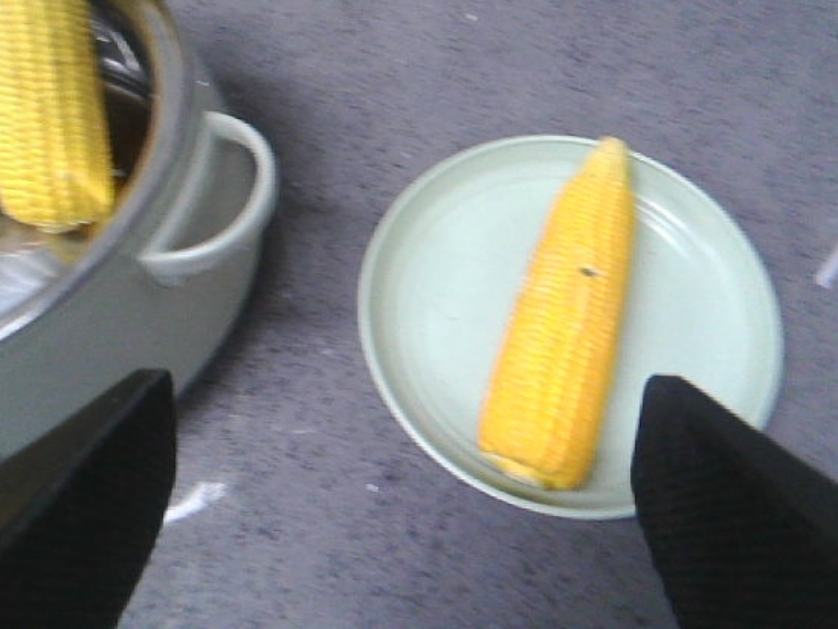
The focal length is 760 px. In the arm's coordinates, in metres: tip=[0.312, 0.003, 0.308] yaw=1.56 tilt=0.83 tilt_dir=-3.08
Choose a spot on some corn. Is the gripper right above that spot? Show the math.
Corn: pixel (542, 414)
Going straight down, the gripper lands at: (441, 552)
Offset right in the picture ≈ 0.043 m
Offset up in the picture ≈ 0.050 m
Picture right, in the arm's axes = (cos(yaw), sin(yaw)) = (cos(1.56), sin(1.56)) = (0.011, 1.000)
Picture up, in the arm's axes = (-sin(yaw), cos(yaw)) = (-1.000, 0.011)
Move = offset right · picture right + offset up · picture up = 0.043 · (0.011, 1.000) + 0.050 · (-1.000, 0.011) = (-0.050, 0.044) m
New position = tip + move = (0.312, 0.003) + (-0.050, 0.044) = (0.262, 0.047) m
Distance to move = √((-0.050)² + 0.044²) = 0.067 m
Lined up (within 0.02 m)? 0.067 ≥ 0.02, so no
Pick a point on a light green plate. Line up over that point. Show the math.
Light green plate: pixel (451, 248)
Going straight down, the gripper lands at: (441, 552)
Offset right in the picture ≈ 0.006 m
Offset up in the picture ≈ 0.147 m
Picture right, in the arm's axes = (cos(yaw), sin(yaw)) = (cos(1.56), sin(1.56)) = (0.011, 1.000)
Picture up, in the arm's axes = (-sin(yaw), cos(yaw)) = (-1.000, 0.011)
Move = offset right · picture right + offset up · picture up = 0.006 · (0.011, 1.000) + 0.147 · (-1.000, 0.011) = (-0.147, 0.008) m
New position = tip + move = (0.312, 0.003) + (-0.147, 0.008) = (0.165, 0.011) m
Distance to move = √((-0.147)² + 0.008²) = 0.147 m
Lined up before moving (within 0.02 m)? 0.147 ≥ 0.02, so no
